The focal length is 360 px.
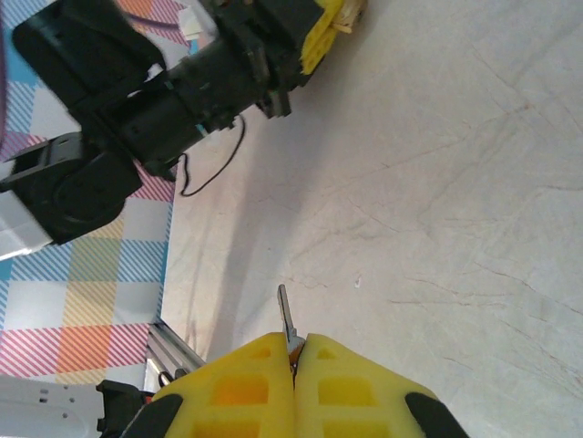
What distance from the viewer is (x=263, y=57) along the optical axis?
252 mm

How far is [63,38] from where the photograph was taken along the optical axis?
206mm

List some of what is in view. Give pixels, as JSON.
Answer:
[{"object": "key", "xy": [285, 313]}]

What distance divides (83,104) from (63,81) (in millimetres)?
16

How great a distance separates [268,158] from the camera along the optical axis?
16.44 inches

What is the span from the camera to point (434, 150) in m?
0.237

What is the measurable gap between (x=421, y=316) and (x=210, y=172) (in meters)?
0.412

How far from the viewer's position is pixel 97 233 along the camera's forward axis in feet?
2.290

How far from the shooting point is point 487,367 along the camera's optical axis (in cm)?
19.5

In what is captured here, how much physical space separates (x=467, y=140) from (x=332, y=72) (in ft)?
0.534

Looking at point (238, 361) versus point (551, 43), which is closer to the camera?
point (238, 361)

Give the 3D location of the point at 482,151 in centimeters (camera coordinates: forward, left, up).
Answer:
(21.1, -11.6, 4.1)

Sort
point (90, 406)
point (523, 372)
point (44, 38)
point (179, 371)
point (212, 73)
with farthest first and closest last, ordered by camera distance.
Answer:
point (179, 371) > point (90, 406) > point (212, 73) > point (44, 38) > point (523, 372)

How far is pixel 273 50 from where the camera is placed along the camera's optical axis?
0.265 metres

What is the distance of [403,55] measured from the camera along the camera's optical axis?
26.8cm

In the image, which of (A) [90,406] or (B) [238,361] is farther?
(A) [90,406]

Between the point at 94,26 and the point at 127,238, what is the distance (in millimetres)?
583

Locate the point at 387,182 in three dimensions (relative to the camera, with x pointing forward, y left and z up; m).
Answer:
(0.268, -0.075, 0.028)
